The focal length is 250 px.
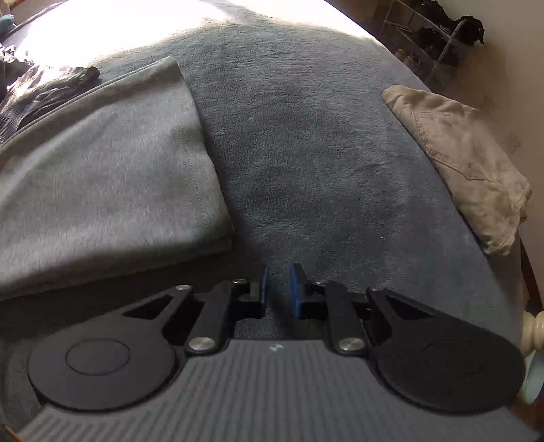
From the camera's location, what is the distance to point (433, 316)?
0.065 m

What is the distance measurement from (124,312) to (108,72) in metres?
0.403

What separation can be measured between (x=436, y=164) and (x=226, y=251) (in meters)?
0.226

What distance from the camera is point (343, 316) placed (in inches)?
2.91

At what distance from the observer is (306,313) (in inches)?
3.87

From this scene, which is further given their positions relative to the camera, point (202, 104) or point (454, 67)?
point (454, 67)

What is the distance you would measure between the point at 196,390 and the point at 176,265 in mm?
127

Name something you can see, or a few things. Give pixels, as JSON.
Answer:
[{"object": "bed", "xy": [306, 135]}]

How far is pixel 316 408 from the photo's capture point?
3.9 cm

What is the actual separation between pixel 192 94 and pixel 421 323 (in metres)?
0.289

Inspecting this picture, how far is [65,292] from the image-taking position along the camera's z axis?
5.38 inches

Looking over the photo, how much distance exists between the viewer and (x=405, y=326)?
61 millimetres

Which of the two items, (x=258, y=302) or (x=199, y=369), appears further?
(x=258, y=302)

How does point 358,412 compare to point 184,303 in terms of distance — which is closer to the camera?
point 358,412

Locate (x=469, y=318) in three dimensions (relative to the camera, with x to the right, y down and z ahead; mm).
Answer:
(157, 79, 154)

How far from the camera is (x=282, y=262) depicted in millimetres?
167

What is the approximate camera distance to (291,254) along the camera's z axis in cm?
17.0

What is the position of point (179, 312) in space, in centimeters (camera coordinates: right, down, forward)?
(-3.1, 2.9, 7.3)
